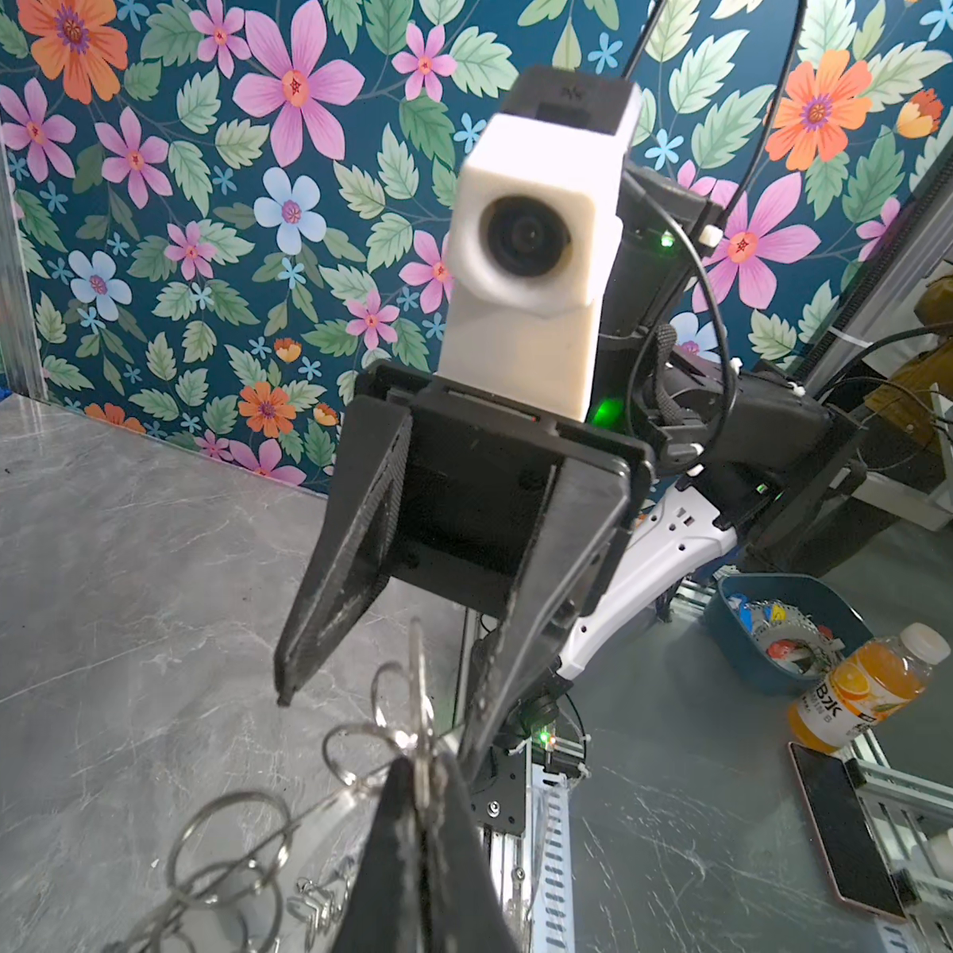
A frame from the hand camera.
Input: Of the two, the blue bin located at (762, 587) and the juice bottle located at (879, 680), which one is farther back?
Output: The blue bin.
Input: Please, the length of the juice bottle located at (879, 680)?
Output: 198 mm.
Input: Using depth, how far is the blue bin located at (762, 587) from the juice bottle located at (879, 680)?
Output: 214 mm.
